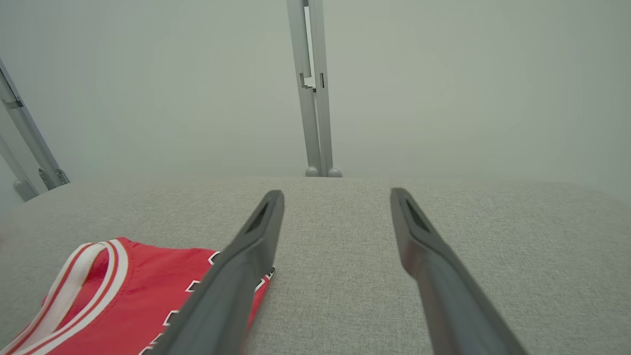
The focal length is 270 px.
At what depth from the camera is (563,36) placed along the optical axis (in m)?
0.510

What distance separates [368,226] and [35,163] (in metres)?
1.316

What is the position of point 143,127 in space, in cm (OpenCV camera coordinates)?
(-53.9, -15.7, 85.8)

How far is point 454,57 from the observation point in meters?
0.575

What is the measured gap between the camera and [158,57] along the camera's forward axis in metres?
0.736

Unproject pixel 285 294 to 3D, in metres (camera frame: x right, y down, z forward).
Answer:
(-0.028, 0.113, 0.261)

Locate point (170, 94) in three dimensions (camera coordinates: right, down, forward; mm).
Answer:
(-416, -237, 783)

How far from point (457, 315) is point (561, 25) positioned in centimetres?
72.8

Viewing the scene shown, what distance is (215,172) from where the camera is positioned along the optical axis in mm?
878

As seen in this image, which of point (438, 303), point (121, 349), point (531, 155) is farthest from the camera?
point (531, 155)

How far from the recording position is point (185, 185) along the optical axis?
0.492 meters

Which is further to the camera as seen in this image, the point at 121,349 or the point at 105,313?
the point at 105,313

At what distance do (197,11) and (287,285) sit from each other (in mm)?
693

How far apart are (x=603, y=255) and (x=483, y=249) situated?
128 millimetres

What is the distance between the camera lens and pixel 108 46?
0.751 m

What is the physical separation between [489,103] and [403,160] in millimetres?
241

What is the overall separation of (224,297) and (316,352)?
0.612 feet

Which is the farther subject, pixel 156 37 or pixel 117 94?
pixel 117 94

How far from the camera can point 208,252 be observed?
27.0 cm

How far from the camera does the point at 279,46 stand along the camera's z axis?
0.658 m

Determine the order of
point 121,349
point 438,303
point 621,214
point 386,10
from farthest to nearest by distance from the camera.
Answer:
1. point 386,10
2. point 621,214
3. point 121,349
4. point 438,303

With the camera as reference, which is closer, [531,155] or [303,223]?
[303,223]

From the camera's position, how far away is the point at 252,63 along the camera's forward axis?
2.271 feet
